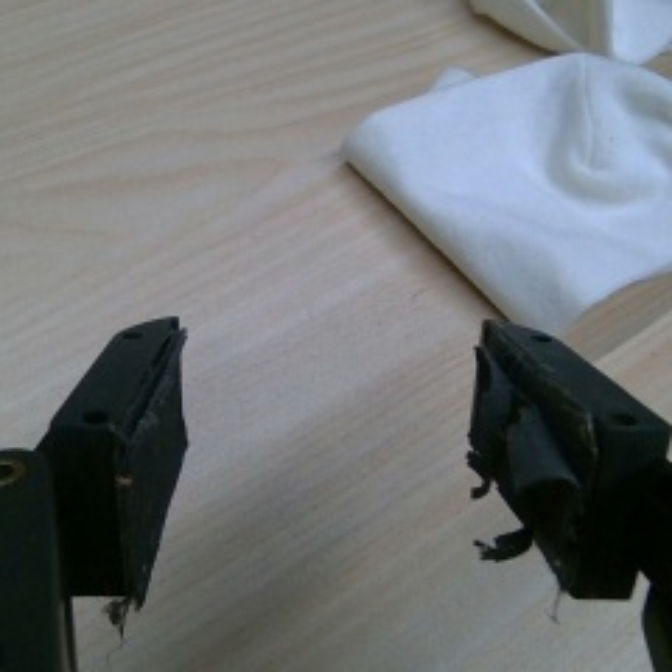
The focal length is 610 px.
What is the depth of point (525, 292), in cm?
15.8
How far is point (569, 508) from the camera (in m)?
0.072
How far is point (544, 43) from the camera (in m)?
0.222
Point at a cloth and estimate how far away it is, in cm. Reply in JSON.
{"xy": [558, 163], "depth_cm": 17.4}
